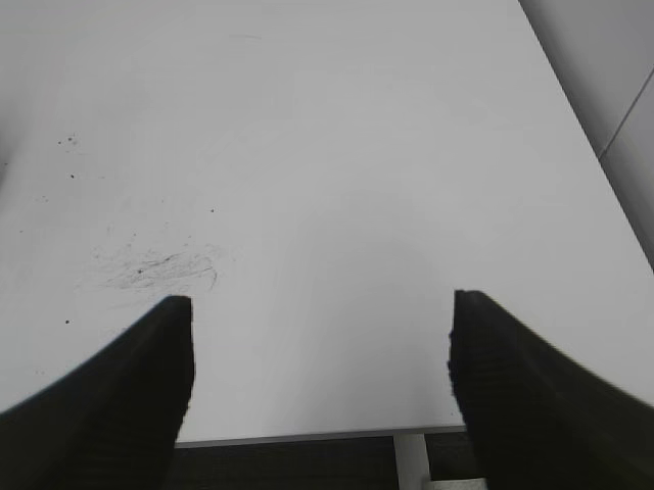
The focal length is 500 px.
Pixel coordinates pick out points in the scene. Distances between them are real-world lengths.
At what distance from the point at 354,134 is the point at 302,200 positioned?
0.309 feet

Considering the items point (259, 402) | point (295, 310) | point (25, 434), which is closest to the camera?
point (25, 434)

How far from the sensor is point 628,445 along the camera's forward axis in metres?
0.062

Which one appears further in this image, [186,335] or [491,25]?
[491,25]

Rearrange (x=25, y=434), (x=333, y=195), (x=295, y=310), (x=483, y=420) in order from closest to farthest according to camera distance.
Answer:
(x=25, y=434) < (x=483, y=420) < (x=295, y=310) < (x=333, y=195)

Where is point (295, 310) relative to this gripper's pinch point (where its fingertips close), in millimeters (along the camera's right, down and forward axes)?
(-24, 40, 261)

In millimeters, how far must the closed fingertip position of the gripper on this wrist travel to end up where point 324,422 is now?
238

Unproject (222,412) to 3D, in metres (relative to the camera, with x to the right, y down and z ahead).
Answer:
(-0.072, 0.126, 0.339)

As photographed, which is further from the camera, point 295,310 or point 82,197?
point 82,197

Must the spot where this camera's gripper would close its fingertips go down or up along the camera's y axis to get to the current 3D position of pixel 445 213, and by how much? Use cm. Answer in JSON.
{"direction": "up", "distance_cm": 3.6}

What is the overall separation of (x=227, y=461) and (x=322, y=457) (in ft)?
0.680

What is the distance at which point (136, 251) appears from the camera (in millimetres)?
415

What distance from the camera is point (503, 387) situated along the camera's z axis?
0.299ft

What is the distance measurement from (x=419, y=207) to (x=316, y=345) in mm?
153

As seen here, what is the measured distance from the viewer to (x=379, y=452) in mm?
1104

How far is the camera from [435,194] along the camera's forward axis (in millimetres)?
445

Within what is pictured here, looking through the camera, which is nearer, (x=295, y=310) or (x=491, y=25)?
(x=295, y=310)

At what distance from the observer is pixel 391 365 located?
1.169ft

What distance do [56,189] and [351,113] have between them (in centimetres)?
28.4

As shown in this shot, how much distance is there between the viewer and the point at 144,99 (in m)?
0.523

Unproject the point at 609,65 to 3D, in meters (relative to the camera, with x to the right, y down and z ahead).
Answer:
(0.279, -0.159, 0.503)

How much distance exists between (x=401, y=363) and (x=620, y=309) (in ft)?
0.567

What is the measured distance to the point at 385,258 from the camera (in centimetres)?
40.7

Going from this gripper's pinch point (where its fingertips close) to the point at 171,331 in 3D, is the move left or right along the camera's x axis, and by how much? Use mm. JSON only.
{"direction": "left", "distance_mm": 31}

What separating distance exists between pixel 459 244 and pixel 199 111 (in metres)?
0.290

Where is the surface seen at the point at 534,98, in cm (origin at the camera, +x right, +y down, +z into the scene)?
(20.9, -13.0, 51.4)

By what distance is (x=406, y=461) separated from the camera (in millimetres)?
1045
